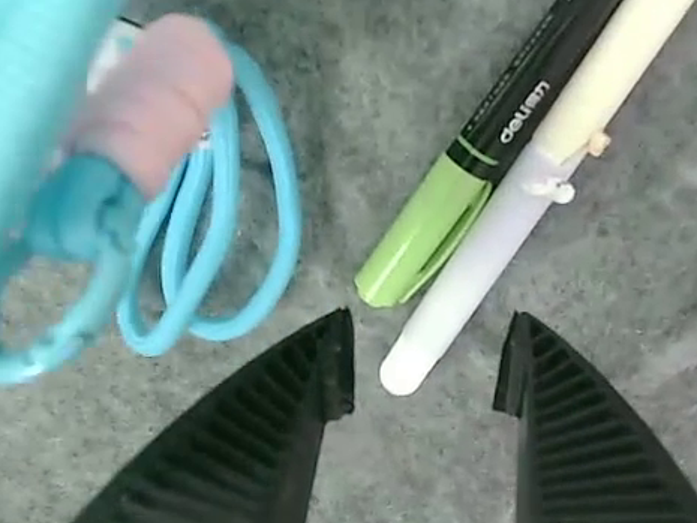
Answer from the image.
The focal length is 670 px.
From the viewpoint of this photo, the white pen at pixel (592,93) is 13.8 centimetres away.
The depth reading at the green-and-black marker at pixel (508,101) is 14.1 centimetres.
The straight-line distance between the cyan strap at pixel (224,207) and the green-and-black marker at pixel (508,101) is 6.8 centimetres.
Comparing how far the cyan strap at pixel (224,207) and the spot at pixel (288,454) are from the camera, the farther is the cyan strap at pixel (224,207).
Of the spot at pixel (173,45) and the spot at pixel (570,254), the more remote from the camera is the spot at pixel (570,254).
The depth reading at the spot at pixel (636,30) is 13.3 centimetres.
